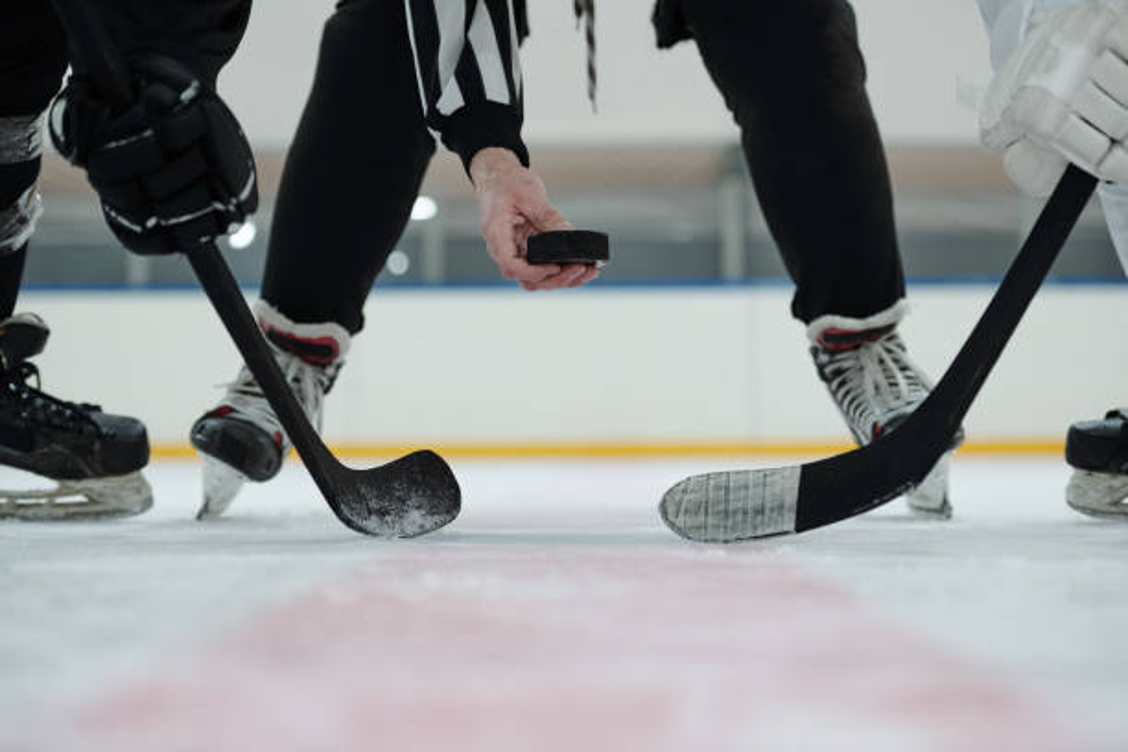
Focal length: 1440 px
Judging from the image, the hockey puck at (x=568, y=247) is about 0.07 metres long.
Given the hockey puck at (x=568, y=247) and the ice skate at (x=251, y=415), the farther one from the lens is the ice skate.
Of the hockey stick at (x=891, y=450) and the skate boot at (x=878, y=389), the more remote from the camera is the skate boot.
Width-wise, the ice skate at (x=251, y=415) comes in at 0.11 metres.
